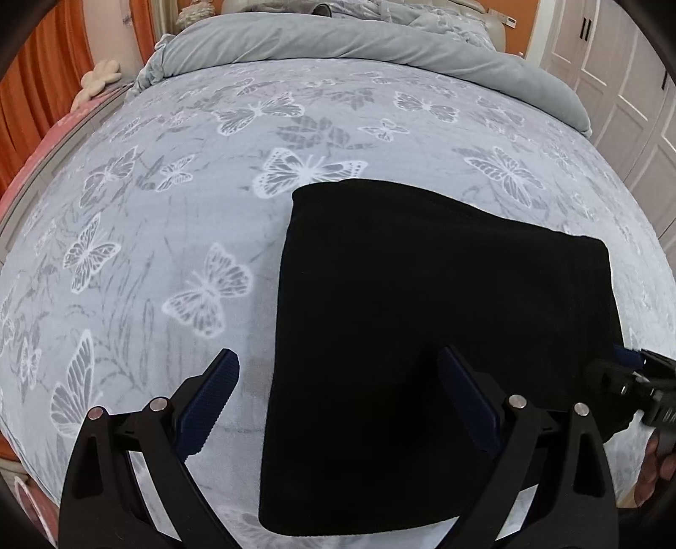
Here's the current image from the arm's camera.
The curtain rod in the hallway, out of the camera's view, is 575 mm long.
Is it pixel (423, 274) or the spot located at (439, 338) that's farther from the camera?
Pixel (423, 274) is the farther one.
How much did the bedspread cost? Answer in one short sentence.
The photo doesn't show what the bedspread cost, so I can't tell.
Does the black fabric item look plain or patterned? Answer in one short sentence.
It looks plain black, with no visible pattern.
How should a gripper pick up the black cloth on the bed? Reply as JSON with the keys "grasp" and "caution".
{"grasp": "pinch the fabric at an edge or corner and lift slowly", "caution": "avoid catching the bedspread underneath"}
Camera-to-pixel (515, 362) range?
I'd say 129 mm.
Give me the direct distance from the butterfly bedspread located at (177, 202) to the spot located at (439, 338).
The distance is about 274 mm.
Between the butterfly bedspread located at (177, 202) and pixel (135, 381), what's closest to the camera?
The nearer one is pixel (135, 381).
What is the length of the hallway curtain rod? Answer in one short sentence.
The hallway curtain rod is 575 mm long.
